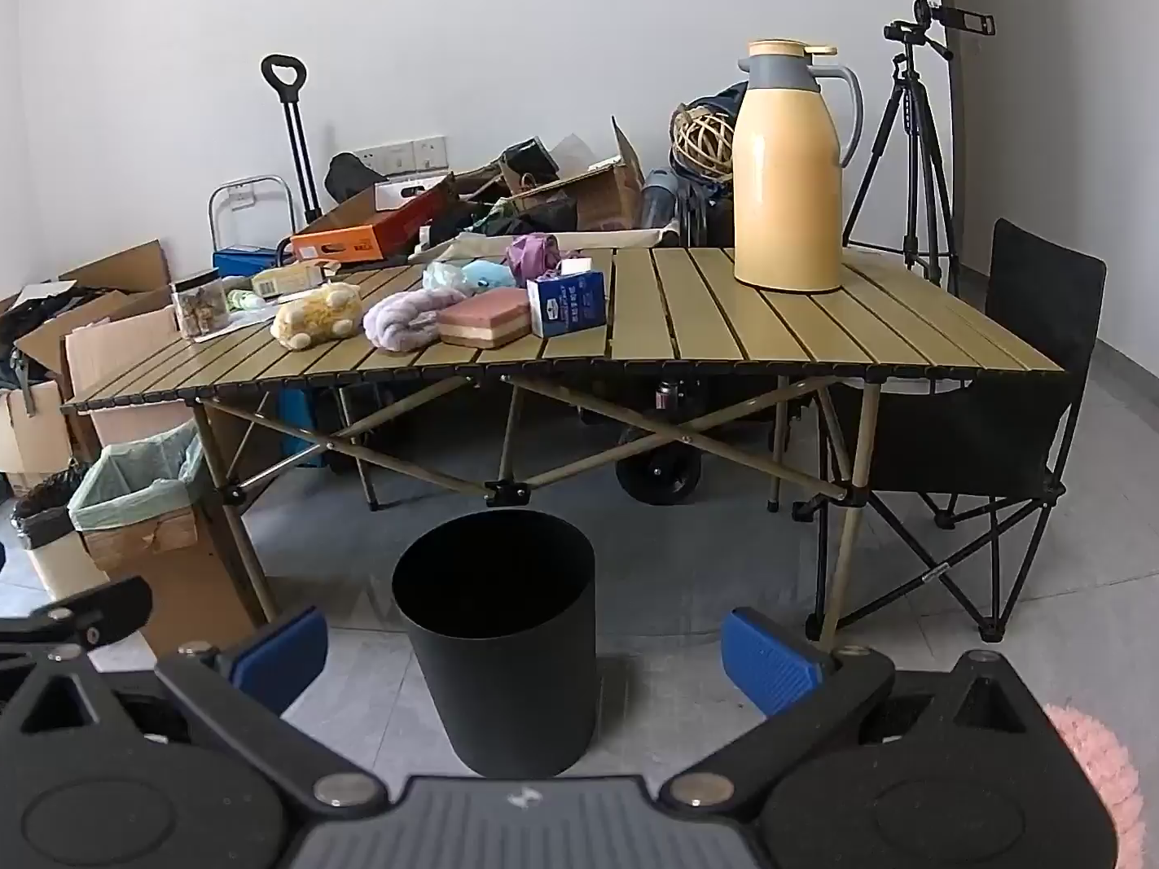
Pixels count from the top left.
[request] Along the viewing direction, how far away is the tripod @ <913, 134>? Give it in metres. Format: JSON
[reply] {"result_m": 0.992}
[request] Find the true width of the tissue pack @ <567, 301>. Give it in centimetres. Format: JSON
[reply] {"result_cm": 5.5}
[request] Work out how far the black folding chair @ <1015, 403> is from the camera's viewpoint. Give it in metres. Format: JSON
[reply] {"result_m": 0.671}
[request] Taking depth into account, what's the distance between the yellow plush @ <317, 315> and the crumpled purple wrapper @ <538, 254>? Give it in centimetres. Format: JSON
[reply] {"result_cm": 25.3}
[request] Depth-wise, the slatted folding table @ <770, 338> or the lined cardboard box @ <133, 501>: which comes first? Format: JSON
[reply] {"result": "slatted folding table"}
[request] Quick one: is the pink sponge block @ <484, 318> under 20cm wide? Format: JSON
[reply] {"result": true}
